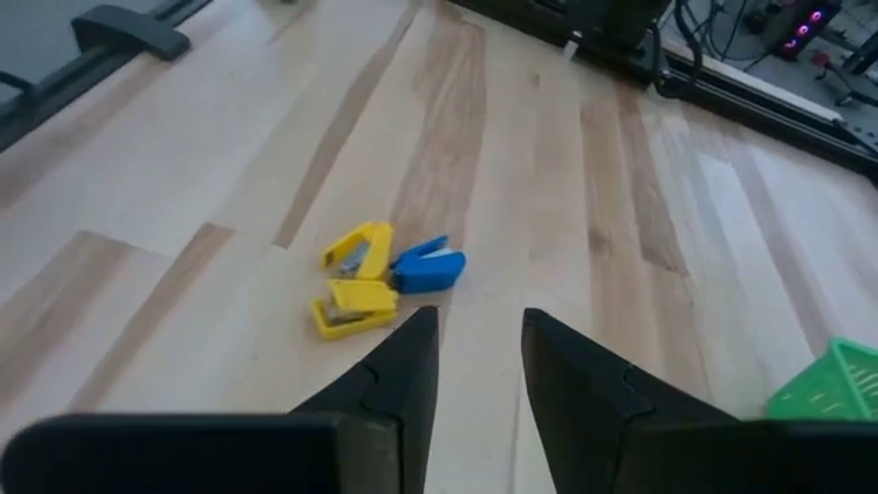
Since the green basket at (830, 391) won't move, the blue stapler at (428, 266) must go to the right in the image to meet it.
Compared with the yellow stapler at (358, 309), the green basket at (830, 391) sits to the right in the photo.
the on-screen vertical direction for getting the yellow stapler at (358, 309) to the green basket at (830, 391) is down
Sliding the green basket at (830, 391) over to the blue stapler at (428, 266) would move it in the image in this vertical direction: up.
